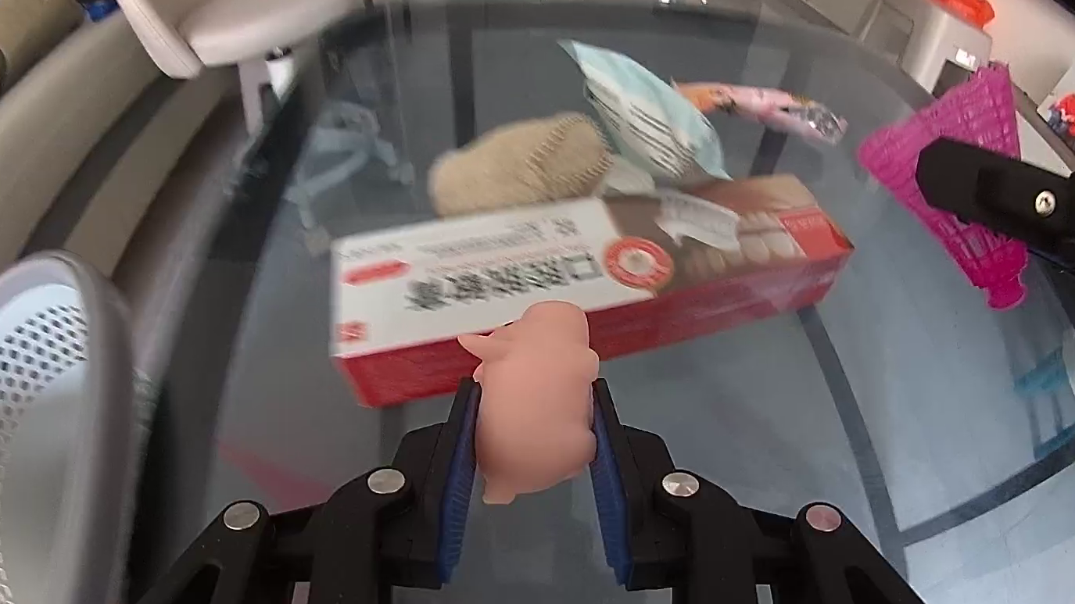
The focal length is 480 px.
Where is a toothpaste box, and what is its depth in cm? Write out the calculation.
Position in the image: (660, 268)
Edge pixels: (574, 200), (603, 359)
Size in pixels = √((603 − 574)² + (359 − 200)²) = 162 px
Real size ≈ 6.0 cm
Distance = focal length × real size / size in pixels = 480 × 6.0 / 162 = 17.8 cm
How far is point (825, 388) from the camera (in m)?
0.178
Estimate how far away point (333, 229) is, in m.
0.230
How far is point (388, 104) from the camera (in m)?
0.314
